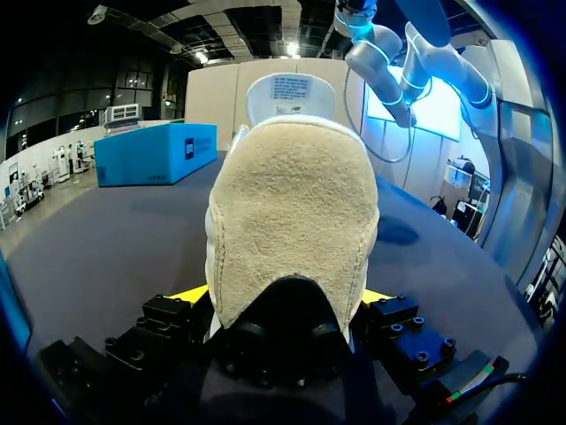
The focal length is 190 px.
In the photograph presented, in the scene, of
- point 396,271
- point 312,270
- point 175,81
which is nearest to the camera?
point 312,270

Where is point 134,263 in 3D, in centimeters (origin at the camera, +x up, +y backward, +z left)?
(-4.7, -14.3, 14.9)

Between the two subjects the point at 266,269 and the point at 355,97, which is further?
the point at 355,97

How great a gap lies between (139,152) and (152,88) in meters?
7.55

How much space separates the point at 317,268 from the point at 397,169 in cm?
257.1

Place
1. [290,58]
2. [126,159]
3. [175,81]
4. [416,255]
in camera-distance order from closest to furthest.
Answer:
[416,255]
[126,159]
[290,58]
[175,81]

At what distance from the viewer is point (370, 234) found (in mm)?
64

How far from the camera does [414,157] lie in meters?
1.95

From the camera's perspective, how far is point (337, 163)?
0.188 feet

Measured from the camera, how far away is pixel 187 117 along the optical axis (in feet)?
7.16

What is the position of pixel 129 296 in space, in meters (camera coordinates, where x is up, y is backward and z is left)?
(-0.066, -0.107, 0.127)

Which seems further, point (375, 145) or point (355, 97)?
point (375, 145)

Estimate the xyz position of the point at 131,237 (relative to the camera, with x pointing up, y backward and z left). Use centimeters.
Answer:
(-2.6, -17.9, 18.9)

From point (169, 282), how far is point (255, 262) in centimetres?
12.1

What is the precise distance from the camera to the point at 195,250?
18.0 centimetres

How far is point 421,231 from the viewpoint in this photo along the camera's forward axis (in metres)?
0.26

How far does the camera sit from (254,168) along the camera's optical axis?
59 mm

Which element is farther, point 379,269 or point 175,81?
point 175,81

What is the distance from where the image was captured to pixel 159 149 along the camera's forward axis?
330 mm

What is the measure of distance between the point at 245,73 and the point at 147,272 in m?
2.62

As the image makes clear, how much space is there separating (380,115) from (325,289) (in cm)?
208.1

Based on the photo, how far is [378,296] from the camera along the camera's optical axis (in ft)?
0.26
